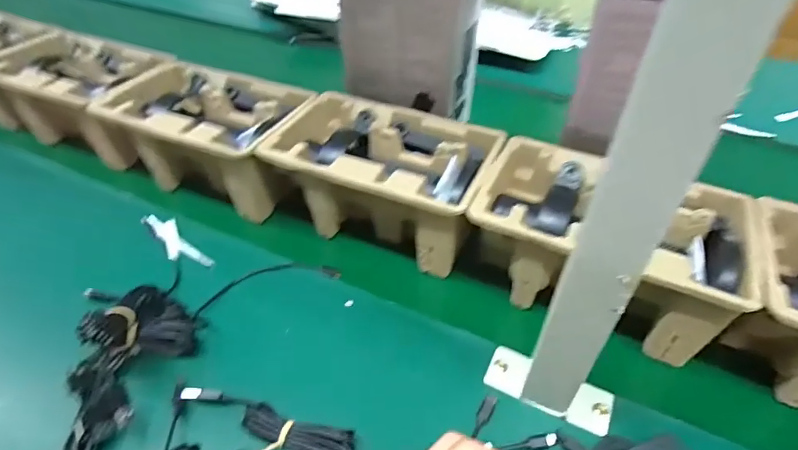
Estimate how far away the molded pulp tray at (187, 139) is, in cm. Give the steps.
Opposite edges: (94, 121), (279, 174)
Real size: about 23.7 cm
Apparent size = sqrt((279 - 94)^2 + (174 - 121)^2) = 192 px
Focal length: about 470 px
Depth = focal length * real size / apparent size = 470 * 23.7 / 192 = 58.0 cm
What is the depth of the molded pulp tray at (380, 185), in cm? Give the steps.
Opposite edges: (255, 151), (469, 223)
Real size: about 25.0 cm
Apparent size = sqrt((469 - 255)^2 + (223 - 151)^2) = 226 px
Depth = focal length * real size / apparent size = 470 * 25.0 / 226 = 52.0 cm
